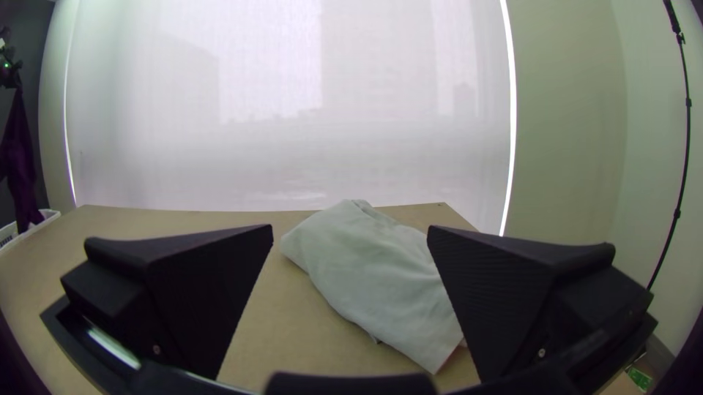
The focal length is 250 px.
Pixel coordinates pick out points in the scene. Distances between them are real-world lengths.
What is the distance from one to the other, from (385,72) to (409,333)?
0.60 meters

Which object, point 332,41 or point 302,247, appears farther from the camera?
point 332,41

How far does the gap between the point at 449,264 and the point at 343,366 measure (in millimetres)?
172

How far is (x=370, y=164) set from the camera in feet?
2.21

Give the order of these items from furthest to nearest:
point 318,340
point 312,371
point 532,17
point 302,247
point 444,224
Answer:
point 532,17 > point 444,224 > point 302,247 > point 318,340 > point 312,371

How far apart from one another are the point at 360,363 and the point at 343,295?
0.09m

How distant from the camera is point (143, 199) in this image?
0.65 metres

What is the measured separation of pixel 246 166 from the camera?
0.65m

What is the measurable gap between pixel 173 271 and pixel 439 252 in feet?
0.30

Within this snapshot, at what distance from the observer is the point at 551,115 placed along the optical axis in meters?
0.65

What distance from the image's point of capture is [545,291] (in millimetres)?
38

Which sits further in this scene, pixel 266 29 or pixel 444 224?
pixel 266 29

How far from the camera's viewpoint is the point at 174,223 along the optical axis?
18.07 inches

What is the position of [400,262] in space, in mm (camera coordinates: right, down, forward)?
(55, 108, 266)

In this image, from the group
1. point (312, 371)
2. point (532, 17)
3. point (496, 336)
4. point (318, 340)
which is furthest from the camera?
point (532, 17)

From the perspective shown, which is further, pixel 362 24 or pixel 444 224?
pixel 362 24

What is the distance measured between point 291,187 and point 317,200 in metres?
0.08

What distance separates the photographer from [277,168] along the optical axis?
66.0 cm

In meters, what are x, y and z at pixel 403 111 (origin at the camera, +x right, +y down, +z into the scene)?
(0.136, -0.150, 0.651)

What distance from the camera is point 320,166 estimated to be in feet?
2.19

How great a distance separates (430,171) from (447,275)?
0.63 meters

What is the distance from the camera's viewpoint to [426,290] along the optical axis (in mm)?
220

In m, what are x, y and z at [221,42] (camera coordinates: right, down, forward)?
(-0.370, -0.356, 0.578)
